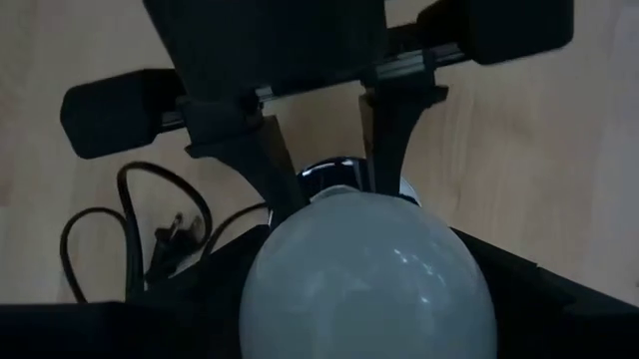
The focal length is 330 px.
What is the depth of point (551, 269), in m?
0.208
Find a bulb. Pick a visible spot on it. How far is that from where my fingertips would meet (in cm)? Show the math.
Where the fingertips would meet: pixel (352, 236), depth ≈ 10.9 cm
Bulb: pixel (369, 279), depth ≈ 6.6 cm
Forward = object depth − fingertip depth = 6.6 − 10.9 = -4.3 cm
Right of the fingertips ≈ -0.1 cm
Down from the fingertips ≈ 0.2 cm
Straight-line distance = √(forward² + right² + down²) = √((-4.3)² + (-0.1)² + 0.2²) = 4.3 cm
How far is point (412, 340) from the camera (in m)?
0.064
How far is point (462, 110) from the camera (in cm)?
21.2
